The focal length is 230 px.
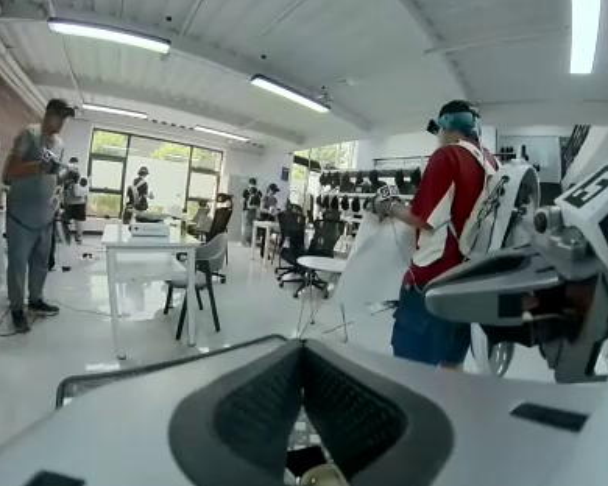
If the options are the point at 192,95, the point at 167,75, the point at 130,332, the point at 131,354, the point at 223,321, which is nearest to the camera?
the point at 131,354

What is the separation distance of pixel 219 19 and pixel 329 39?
3.757 ft

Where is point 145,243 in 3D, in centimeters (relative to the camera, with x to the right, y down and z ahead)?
(-96.1, 1.7, 126.2)

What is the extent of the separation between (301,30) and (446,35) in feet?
4.626

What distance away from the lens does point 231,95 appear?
3310 mm

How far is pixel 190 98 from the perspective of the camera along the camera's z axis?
344.8 centimetres

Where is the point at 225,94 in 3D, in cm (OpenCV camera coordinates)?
(-128.5, -242.7, 327.5)

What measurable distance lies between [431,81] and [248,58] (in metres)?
2.266

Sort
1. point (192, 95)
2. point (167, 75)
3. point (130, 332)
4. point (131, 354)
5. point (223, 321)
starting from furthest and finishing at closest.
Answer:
point (192, 95), point (167, 75), point (223, 321), point (130, 332), point (131, 354)

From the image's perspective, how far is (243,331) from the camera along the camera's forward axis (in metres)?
1.960

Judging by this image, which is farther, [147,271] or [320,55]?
[320,55]

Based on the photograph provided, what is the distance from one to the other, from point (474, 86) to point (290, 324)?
11.587 ft

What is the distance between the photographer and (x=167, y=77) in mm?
2674

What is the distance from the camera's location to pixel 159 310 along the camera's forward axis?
6.501 ft

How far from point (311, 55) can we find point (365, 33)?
714 millimetres

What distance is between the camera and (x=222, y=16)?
1.593 metres

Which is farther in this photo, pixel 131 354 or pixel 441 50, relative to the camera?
pixel 441 50

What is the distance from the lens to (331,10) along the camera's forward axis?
149.1cm

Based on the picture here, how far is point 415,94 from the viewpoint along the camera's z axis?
2.674 metres

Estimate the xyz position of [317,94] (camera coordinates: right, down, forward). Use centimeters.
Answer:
(21.0, -222.7, 310.9)

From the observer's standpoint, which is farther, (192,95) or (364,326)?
(192,95)

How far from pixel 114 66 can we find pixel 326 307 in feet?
14.433

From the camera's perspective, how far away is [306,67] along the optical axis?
8.095ft
